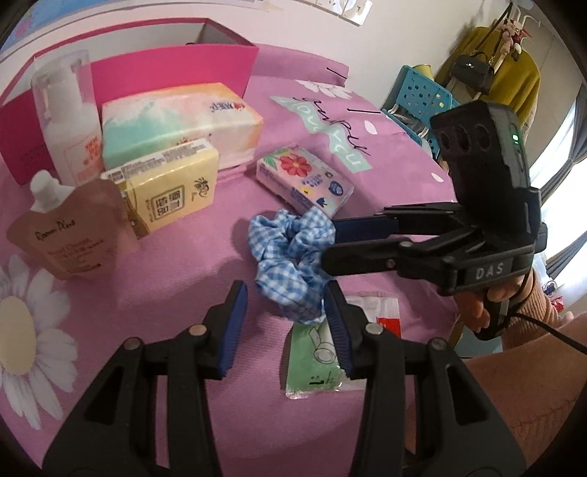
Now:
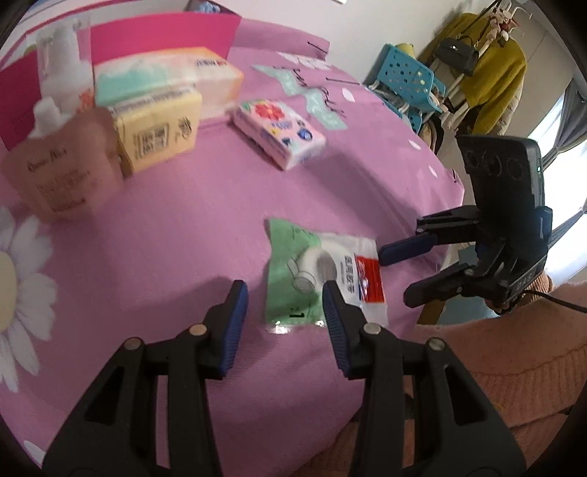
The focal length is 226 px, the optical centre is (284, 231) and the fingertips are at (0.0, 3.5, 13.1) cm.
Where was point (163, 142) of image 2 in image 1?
[179, 202]
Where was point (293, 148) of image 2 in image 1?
[328, 208]
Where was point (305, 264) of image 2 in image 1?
[327, 334]
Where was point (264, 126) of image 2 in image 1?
[294, 185]
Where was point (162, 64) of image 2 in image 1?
[174, 108]
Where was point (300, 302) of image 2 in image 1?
[320, 372]
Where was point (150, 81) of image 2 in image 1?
[162, 130]
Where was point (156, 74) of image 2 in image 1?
[167, 122]
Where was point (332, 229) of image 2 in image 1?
[356, 291]
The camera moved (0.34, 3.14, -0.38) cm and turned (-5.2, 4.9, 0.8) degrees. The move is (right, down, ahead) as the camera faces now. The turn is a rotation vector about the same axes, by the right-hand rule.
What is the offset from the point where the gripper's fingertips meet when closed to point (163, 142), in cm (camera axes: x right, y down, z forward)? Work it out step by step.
Match in image 1: (179, 202)
Lens distortion: too large to triangulate
Depth by eye: about 12.9 cm
Right of the camera: about -8.2 cm
Down from the camera: about -6.0 cm
From the fingertips = (right, down, depth) - fingertips = (-8.2, -6.0, 12.9) - (0.0, 3.5, 13.1) = (-8.2, -9.5, -0.2) cm
Between the fingers? no
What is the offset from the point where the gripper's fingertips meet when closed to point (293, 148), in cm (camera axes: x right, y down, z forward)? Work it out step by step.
Match in image 1: (328, 208)
Lens distortion: too large to triangulate
Depth by eye: about 17.1 cm
Right of the camera: about 0.7 cm
Down from the camera: about -6.6 cm
From the fingertips = (right, down, depth) - fingertips = (0.7, -6.6, 17.1) - (0.0, 3.5, 13.1) = (0.7, -10.1, 4.0) cm
Between the fingers? no
